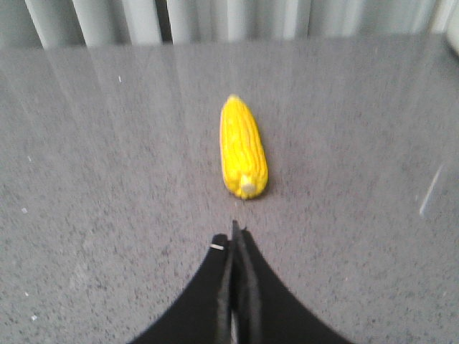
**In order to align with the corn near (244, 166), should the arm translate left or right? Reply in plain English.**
My answer: right.

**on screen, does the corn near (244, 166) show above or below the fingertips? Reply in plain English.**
The corn near (244, 166) appears above the fingertips in the 2D image.

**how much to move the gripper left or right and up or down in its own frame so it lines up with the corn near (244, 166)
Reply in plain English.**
It's 14 mm to the right and 61 mm down.

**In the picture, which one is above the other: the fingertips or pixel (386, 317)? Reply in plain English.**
The fingertips appear above pixel (386, 317) in the picture.

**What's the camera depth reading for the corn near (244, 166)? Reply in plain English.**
It's 369 mm away.

